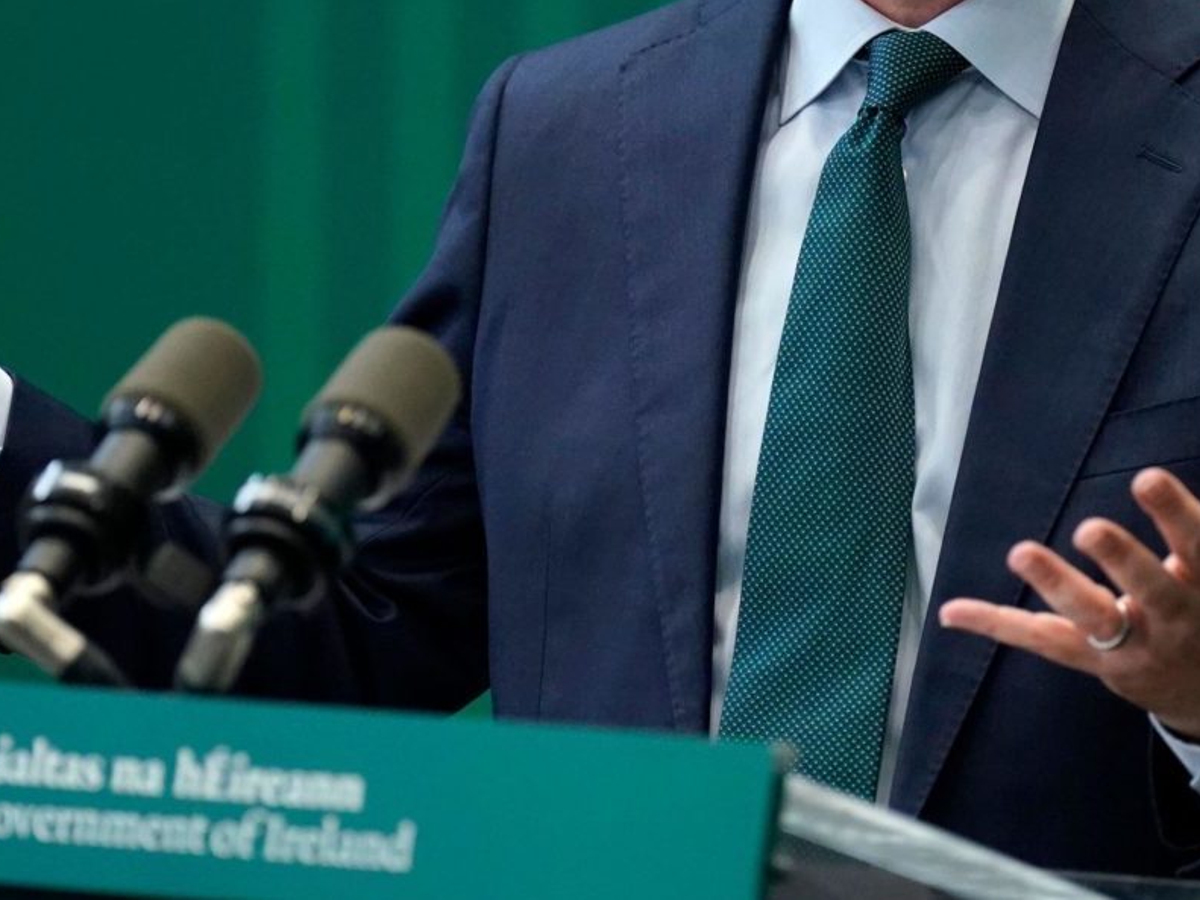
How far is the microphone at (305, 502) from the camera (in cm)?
366.7
